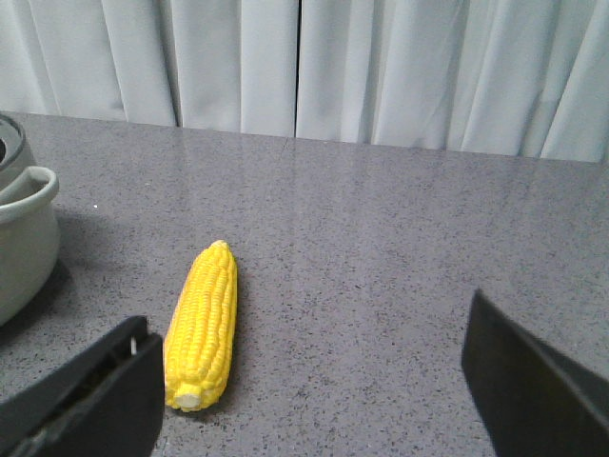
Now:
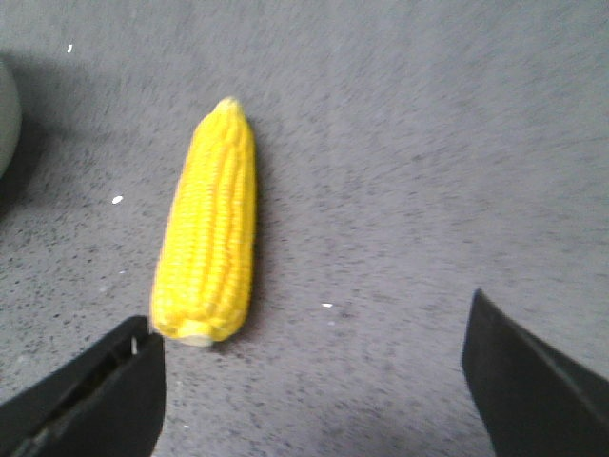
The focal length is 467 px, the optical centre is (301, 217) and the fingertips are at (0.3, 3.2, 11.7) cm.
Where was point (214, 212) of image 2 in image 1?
[208, 309]
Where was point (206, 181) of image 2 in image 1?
[203, 289]
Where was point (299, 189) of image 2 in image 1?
[269, 306]
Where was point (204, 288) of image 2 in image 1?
[199, 358]
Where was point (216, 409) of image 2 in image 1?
out of view
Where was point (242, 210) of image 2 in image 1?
[228, 311]
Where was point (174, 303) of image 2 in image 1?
[175, 368]
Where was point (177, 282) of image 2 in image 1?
[178, 354]
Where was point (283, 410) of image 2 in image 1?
out of view
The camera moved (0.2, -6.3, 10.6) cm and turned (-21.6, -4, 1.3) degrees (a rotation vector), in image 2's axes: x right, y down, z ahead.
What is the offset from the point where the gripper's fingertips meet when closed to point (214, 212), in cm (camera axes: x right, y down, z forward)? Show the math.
Match in image 1: (208, 309)
Lens distortion: small
Without the rotation = (208, 309) rotated by (21.6, 4, -1.3) degrees = (242, 132)
Parallax in y = 132 - 212 = -80 px
Pixels from centre = 132 - 217 = -85 px
Depth = (focal length * move down - pixels from centre * move ahead) / parallax = (467 * (-6.3) - (-85) * 10.6) / (-80) = (-2942.1 - (-901)) / (-80) = -2041.1 / (-80) = 25.5 cm
Right of the camera = (x - centre x) * depth / focal length = (214 - 301) * 25.5 / 467 = -4.8 cm
Down from the camera = (y - centre y) * depth / focal length = (212 - 217) * 25.5 / 467 = -0.3 cm
From the fingertips = (right, down, depth) - fingertips = (-4.8, -0.3, 25.5) - (0.3, 3.2, 11.7) = (-5.1, -3.5, 13.8) cm
If I closed now, would that point be between the fingertips? no
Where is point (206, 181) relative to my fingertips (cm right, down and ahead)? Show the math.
Match in image 1: (203, 289)
Lens distortion: small
Without the rotation = (203, 289) rotated by (21.6, 4, -1.3) degrees = (236, 113)
Parallax in y = 113 - 181 = -68 px
Pixels from centre = 113 - 217 = -104 px
Depth = (focal length * move down - pixels from centre * move ahead) / parallax = (467 * (-6.3) - (-104) * 10.6) / (-68) = (-2942.1 - (-1102.4)) / (-68) = -1839.7 / (-68) = 27.1 cm
Right of the camera = (x - centre x) * depth / focal length = (206 - 301) * 27.1 / 467 = -5.5 cm
Down from the camera = (y - centre y) * depth / focal length = (181 - 217) * 27.1 / 467 = -2.1 cm
From the fingertips = (right, down, depth) - fingertips = (-5.5, -2.1, 27.1) - (0.3, 3.2, 11.7) = (-5.8, -5.3, 15.4) cm
If I closed now, would that point be between the fingertips? no
